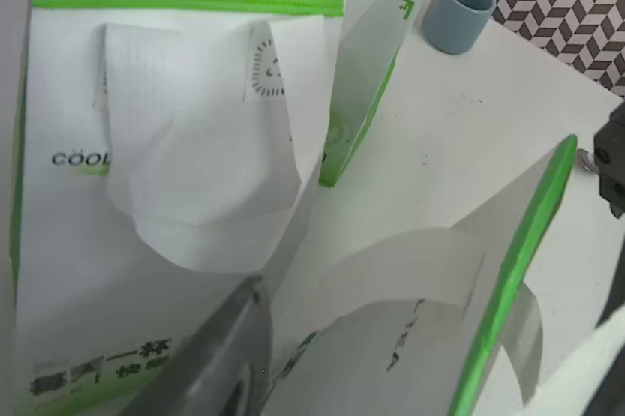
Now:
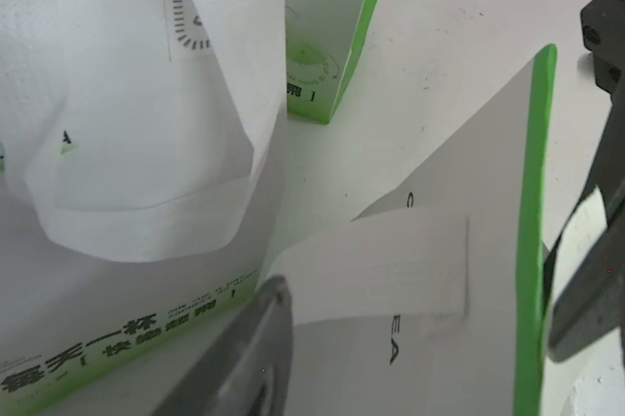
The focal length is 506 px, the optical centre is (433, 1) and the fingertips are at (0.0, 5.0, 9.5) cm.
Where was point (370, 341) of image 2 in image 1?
[375, 351]
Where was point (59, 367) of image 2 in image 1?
[79, 378]
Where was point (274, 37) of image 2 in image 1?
[325, 93]
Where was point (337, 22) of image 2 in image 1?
[356, 91]
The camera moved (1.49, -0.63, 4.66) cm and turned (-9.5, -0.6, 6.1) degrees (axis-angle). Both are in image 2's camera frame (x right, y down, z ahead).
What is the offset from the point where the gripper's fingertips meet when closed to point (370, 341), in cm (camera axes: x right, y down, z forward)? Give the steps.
In image 1: (375, 351)
Lens distortion: small
Corrected for the turn = (375, 351) rotated by (9.5, 0.6, -6.1) degrees = (415, 242)
Shift in y = 242 - 341 = -99 px
Pixels from centre = 242 - 1 = 241 px
Depth = (focal length * move down - pixels from centre * move ahead) / shift = (506 * (-0.63) - 241 * 4.66) / (-99) = (-318.78 - 1123.06) / (-99) = -1441.84 / (-99) = 14.6 cm
Right of the camera: about -1.9 cm
Down from the camera: about 9.2 cm
From the fingertips = (right, down, depth) - fingertips = (-1.9, 9.2, 14.6) - (0.0, 5.0, 9.5) = (-1.9, 4.2, 5.1) cm
Would closing now pinch that exact spot? no
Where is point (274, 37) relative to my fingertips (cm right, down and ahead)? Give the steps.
In image 1: (325, 93)
Lens distortion: small
Corrected for the turn = (325, 93) rotated by (9.5, 0.6, -6.1) degrees = (338, 19)
Shift in x = 338 - 274 = 64 px
Pixels from centre = 338 - 433 = -95 px
Depth = (focal length * move right - pixels from centre * move ahead) / shift = (506 * 1.49 - (-95) * 4.66) / 64 = (753.94 - (-442.7)) / 64 = 1196.64 / 64 = 18.7 cm
Right of the camera = (x - centre x) * depth / focal length = (274 - 433) * 18.7 / 506 = -5.9 cm
Down from the camera = (y - centre y) * depth / focal length = (37 - 1) * 18.7 / 506 = 1.3 cm
From the fingertips = (right, down, depth) - fingertips = (-5.9, 1.3, 18.7) - (0.0, 5.0, 9.5) = (-5.9, -3.7, 9.2) cm
Would closing now pinch that exact spot? no
